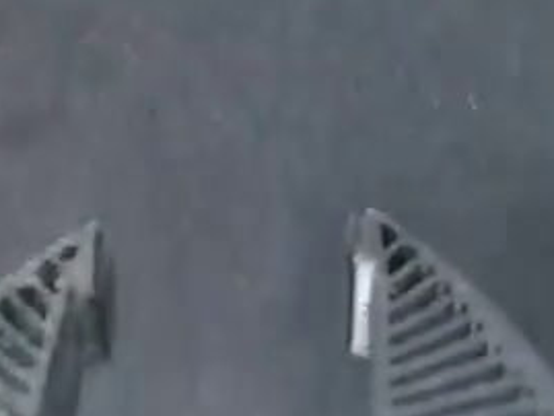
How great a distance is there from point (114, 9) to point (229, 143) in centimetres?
3.9

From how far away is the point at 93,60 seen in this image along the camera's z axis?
0.195m

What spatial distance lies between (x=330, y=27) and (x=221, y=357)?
7.2 centimetres

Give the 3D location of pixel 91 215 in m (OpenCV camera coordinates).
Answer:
(-0.038, 0.002, 0.189)

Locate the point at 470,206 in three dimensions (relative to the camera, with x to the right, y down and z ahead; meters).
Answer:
(0.038, 0.000, 0.191)

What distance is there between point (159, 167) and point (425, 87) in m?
0.057

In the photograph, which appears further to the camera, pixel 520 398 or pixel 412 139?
pixel 412 139

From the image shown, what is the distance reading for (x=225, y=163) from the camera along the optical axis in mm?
192

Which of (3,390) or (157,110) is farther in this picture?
(157,110)

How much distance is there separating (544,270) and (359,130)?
0.147ft

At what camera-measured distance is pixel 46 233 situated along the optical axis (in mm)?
188

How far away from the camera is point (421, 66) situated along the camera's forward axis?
19.6 cm

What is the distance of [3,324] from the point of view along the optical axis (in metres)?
0.109

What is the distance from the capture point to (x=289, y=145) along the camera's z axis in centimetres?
19.3

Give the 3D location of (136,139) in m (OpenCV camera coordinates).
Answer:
(-0.029, -0.014, 0.192)

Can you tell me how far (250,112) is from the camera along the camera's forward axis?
19.4cm

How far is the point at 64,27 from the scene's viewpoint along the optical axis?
19.7 cm

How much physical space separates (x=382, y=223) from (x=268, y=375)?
0.063 meters

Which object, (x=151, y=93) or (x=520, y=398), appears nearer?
(x=520, y=398)

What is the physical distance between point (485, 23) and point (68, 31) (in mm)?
88

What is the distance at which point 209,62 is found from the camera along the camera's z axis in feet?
0.642
